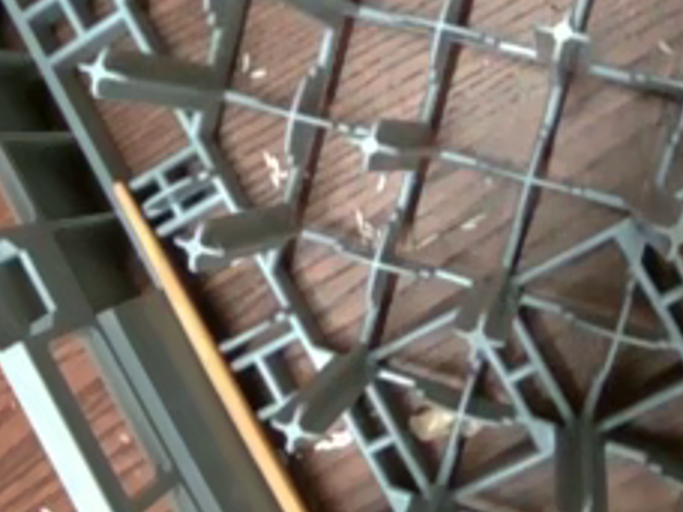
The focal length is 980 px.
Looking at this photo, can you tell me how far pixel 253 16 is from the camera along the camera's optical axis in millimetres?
329

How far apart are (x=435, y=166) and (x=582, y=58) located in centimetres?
5.8

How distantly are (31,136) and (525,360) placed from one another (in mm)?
173

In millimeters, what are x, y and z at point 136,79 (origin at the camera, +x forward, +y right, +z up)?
(293, -62, 54)

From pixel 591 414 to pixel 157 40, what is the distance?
0.637 feet

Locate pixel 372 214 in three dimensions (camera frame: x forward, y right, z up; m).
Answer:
(0.328, 0.011, 0.014)

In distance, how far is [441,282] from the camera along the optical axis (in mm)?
326

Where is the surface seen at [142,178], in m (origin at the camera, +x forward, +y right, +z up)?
(0.339, -0.070, 0.027)

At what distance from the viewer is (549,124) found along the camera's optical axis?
0.309 m

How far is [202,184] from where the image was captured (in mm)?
336

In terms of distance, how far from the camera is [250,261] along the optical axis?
33.8 centimetres

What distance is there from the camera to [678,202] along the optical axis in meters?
0.297

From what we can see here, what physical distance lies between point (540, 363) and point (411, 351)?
4.3cm

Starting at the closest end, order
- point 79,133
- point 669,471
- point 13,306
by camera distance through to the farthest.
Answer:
point 13,306, point 669,471, point 79,133

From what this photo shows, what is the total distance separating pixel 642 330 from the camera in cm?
31.0

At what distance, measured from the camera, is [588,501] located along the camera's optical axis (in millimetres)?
270

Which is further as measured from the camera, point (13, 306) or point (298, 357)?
point (298, 357)

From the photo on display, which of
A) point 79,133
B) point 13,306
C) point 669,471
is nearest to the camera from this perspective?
point 13,306

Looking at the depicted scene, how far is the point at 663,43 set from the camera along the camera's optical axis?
299mm

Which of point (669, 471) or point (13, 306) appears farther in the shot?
point (669, 471)

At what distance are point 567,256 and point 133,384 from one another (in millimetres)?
141

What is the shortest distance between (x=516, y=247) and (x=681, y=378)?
6.6cm
